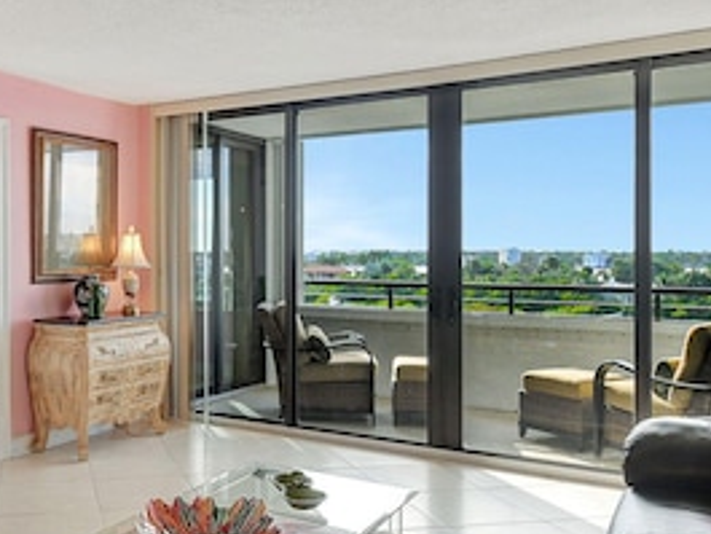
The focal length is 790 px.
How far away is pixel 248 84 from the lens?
5.24m

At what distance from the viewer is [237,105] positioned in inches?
219

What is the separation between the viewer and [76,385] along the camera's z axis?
15.4 feet

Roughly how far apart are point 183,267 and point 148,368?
0.90 metres

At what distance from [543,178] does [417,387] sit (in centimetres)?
152

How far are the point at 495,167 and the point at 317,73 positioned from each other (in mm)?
1224

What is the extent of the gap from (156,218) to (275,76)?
1.55 meters

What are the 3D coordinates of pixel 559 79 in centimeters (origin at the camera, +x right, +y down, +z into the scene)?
(113, -110, 495)

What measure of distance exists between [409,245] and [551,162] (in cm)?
97

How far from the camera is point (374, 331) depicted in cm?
550

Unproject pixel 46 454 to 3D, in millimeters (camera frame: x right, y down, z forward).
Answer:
(-1974, 1212, 4795)

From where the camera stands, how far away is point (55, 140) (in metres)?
4.97

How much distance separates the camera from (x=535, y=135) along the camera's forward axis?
5035mm

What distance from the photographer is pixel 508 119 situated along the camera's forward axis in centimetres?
508

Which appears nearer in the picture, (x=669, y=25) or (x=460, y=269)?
(x=669, y=25)

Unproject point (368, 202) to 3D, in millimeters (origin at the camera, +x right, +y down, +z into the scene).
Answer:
(51, -434, 5399)

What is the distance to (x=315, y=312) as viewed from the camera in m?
5.66

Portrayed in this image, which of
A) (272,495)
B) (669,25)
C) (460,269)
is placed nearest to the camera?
(272,495)

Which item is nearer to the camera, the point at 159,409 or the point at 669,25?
the point at 669,25

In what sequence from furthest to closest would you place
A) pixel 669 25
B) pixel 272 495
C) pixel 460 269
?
pixel 460 269 → pixel 669 25 → pixel 272 495

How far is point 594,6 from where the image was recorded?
3.91 m

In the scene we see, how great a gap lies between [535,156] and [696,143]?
2.62ft
